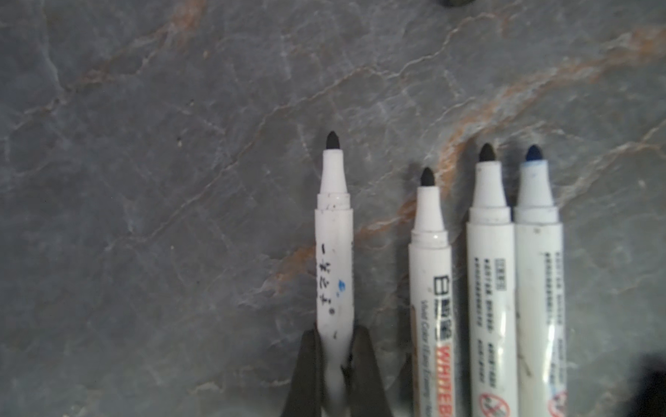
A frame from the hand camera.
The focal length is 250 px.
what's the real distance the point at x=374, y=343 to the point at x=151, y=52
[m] 0.138 meters
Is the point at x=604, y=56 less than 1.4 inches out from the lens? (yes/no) no
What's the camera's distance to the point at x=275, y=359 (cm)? 10.3 centimeters
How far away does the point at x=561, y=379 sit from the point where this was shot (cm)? 8.3 centimeters
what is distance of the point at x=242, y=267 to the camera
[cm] 10.1 centimeters
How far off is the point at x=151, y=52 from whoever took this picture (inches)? 3.8 inches
